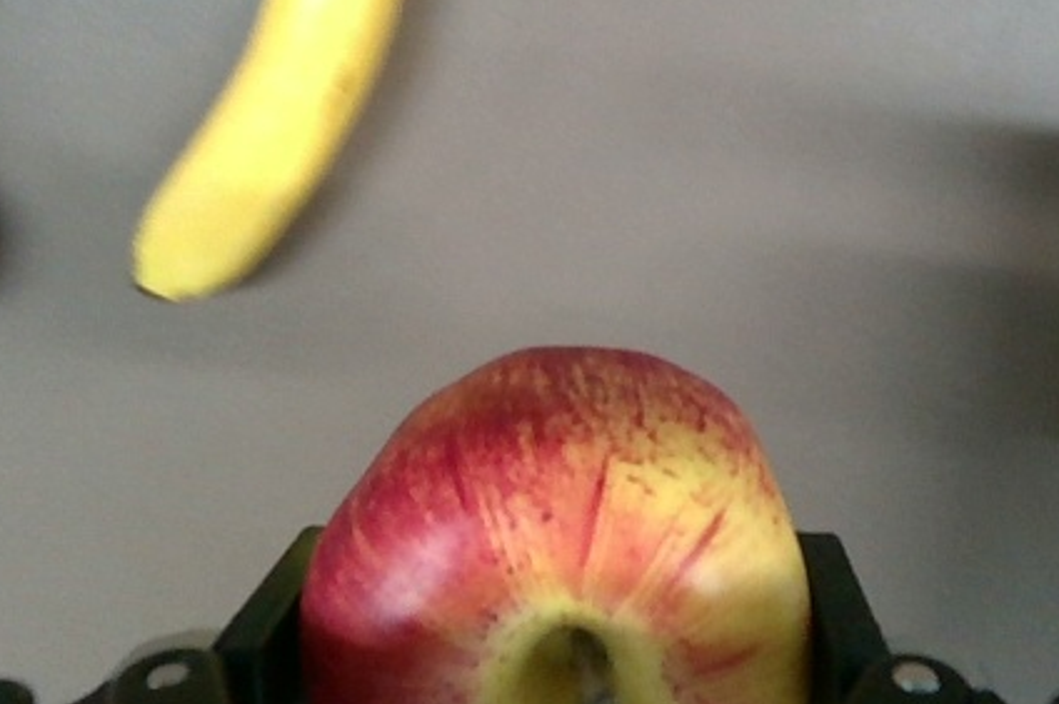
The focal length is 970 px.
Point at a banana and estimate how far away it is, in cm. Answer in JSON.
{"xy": [263, 148], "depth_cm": 29.7}
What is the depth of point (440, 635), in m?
0.119
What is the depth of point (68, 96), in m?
0.328
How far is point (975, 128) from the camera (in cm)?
33.7
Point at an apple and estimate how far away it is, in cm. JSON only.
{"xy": [558, 600], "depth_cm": 12.0}
